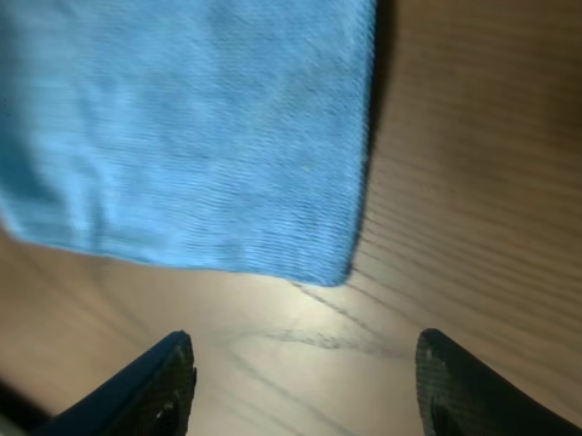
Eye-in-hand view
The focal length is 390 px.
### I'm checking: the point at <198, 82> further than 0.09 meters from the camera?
yes

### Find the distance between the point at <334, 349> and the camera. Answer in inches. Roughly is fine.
8 inches

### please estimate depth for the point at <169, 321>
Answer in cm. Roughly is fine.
24 centimeters

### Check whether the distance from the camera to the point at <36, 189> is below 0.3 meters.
yes

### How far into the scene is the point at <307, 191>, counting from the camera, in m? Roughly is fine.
0.17 meters

